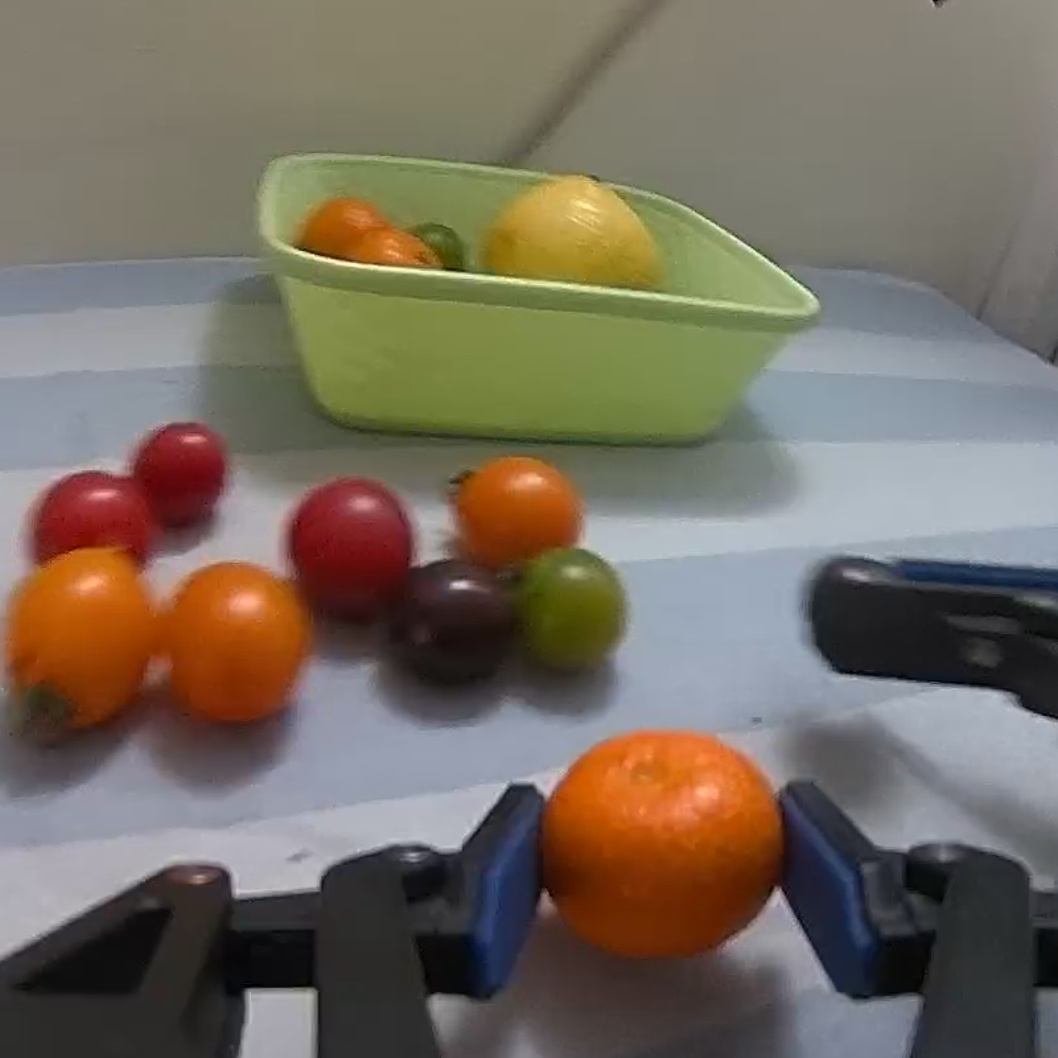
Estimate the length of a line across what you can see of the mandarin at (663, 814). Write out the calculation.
Physical size ≈ 3.5 cm
Edges: (663, 731), (663, 960)
Size in pixels = 960 − 731 = 229 px
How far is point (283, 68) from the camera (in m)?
0.36
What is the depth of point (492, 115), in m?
0.43
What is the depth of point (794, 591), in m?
0.28
